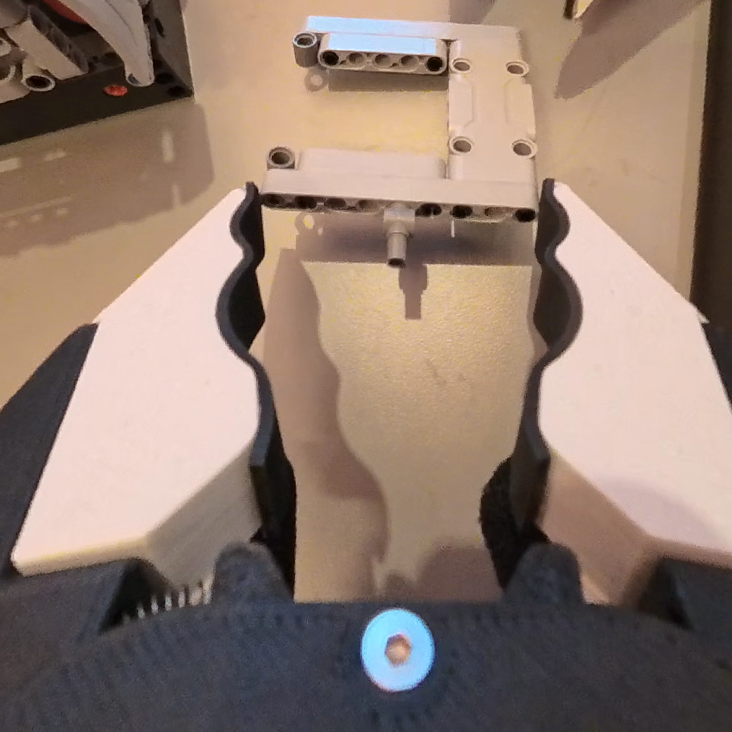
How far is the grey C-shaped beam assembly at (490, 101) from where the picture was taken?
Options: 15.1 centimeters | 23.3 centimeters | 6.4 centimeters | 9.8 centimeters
15.1 centimeters
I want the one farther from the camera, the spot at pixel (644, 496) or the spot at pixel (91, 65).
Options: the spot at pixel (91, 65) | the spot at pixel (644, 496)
the spot at pixel (91, 65)
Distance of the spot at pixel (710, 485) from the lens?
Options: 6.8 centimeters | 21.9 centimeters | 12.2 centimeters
6.8 centimeters
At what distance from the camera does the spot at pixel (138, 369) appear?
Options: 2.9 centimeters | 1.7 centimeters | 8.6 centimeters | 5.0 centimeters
8.6 centimeters
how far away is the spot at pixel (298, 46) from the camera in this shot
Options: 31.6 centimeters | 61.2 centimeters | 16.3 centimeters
16.3 centimeters
